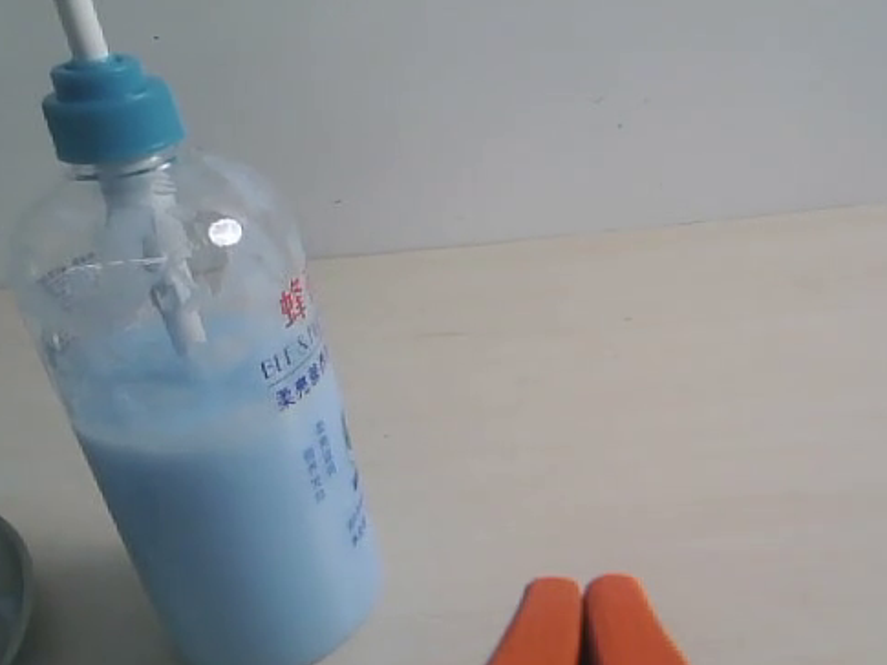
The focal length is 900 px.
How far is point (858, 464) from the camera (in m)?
0.432
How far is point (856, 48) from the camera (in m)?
0.621
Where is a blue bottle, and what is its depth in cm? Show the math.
Pixel: (235, 503)
Edges: (68, 60), (323, 654)
Size in the image = sqrt((323 - 68)^2 + (654 - 60)^2) = 646 px
Actual size: about 22.1 cm
Distance = focal length * actual size / size in the image = 900 * 22.1 / 646 = 30.8 cm
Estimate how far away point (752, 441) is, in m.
0.452
